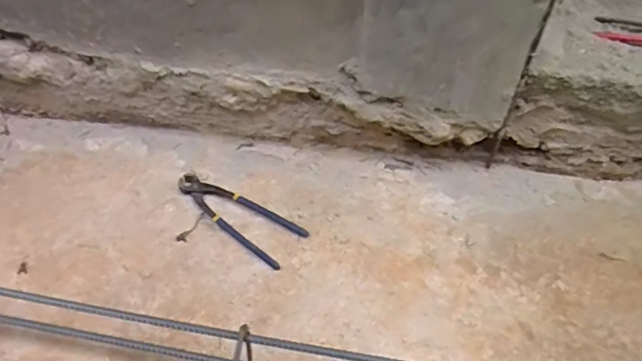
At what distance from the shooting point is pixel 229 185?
2.618 ft

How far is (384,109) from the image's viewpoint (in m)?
0.735

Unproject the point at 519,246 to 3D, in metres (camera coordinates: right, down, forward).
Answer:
(0.277, 0.092, 0.717)

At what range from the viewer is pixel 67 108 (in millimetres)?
868

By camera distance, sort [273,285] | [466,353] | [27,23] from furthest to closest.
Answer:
[27,23] > [273,285] > [466,353]

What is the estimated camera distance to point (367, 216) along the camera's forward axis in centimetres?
74.9

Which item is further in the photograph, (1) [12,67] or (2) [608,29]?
(1) [12,67]

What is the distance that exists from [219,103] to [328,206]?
231 millimetres

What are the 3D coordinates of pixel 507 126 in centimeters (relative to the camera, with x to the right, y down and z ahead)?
(27.3, -8.0, 75.2)

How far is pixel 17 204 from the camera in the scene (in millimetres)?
770

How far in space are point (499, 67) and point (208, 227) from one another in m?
0.452

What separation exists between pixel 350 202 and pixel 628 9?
487mm

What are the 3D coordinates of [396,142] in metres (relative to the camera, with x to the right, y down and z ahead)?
(0.118, -0.059, 0.808)

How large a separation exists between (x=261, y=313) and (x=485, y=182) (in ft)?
1.288

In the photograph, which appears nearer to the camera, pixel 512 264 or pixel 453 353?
pixel 453 353

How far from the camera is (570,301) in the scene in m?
0.664

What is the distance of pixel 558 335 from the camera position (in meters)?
0.629

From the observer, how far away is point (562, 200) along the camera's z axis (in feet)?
2.529

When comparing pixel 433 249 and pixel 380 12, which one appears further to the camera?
pixel 433 249

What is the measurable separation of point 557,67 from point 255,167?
45.8 cm

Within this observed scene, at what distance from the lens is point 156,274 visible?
2.256 ft

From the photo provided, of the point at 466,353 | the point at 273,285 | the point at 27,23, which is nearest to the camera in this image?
the point at 466,353

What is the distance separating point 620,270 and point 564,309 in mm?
103
